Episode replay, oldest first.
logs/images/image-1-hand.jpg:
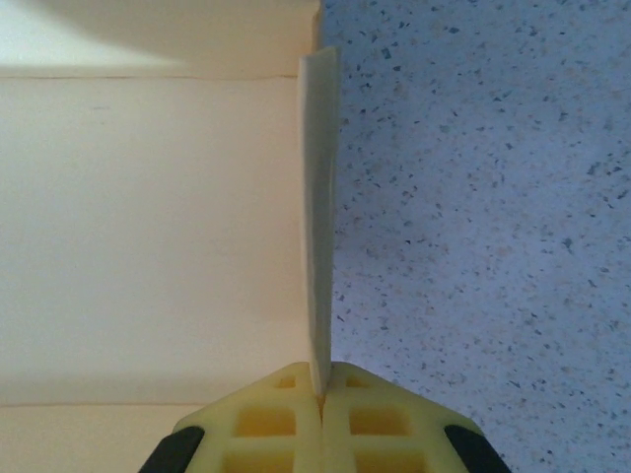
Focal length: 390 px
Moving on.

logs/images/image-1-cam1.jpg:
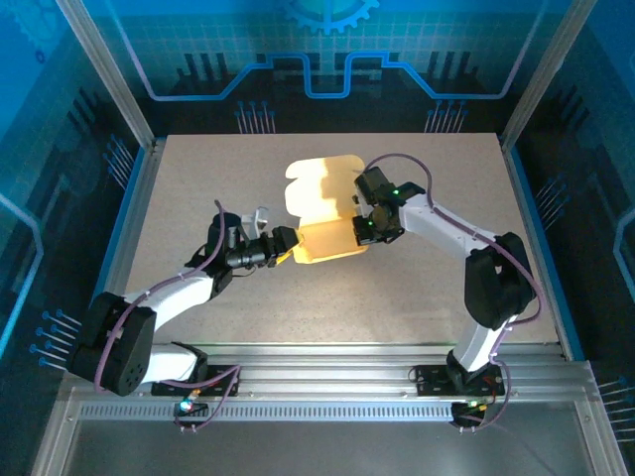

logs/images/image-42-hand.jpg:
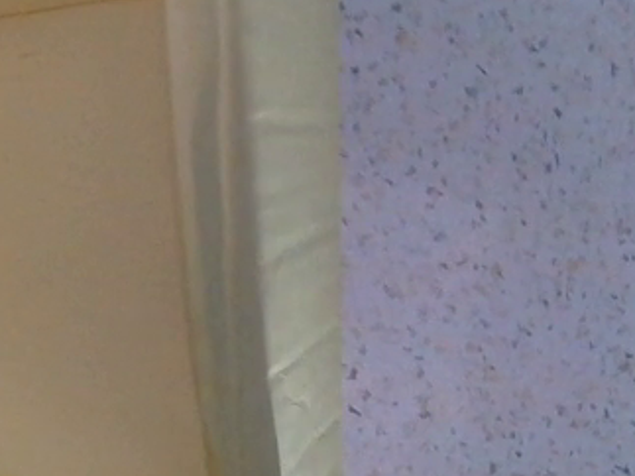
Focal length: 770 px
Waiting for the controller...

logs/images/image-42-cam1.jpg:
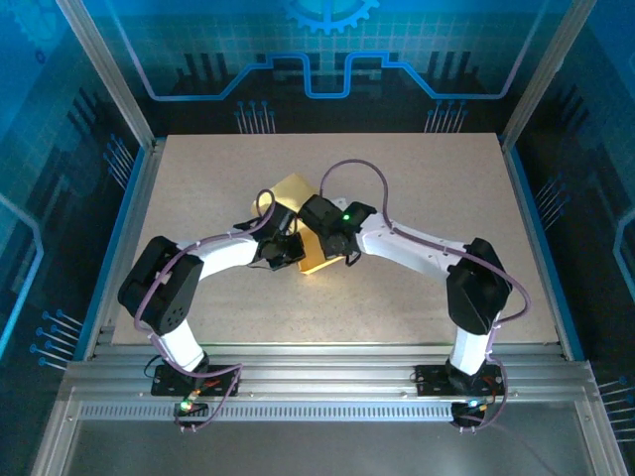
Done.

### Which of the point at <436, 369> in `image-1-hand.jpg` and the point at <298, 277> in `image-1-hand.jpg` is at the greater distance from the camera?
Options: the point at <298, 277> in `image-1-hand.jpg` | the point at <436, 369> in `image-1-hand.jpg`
the point at <436, 369> in `image-1-hand.jpg`

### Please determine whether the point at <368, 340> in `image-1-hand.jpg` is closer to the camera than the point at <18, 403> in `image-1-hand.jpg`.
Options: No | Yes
No

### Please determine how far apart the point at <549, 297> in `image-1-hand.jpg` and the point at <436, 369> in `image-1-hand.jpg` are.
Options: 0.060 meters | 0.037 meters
0.060 meters

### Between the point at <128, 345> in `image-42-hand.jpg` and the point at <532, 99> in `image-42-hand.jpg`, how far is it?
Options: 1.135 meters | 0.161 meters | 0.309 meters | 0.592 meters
0.161 meters

